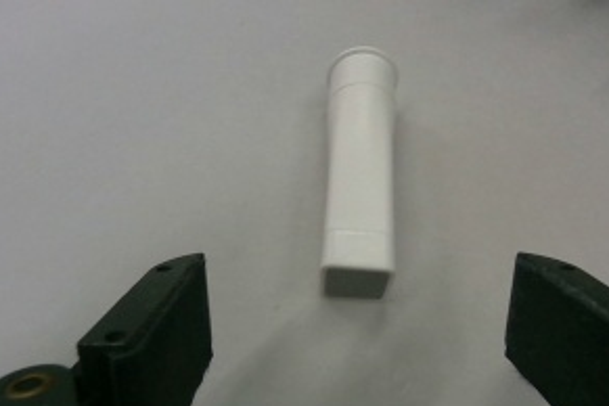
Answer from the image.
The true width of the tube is 19 mm.
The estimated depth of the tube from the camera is 134 mm.
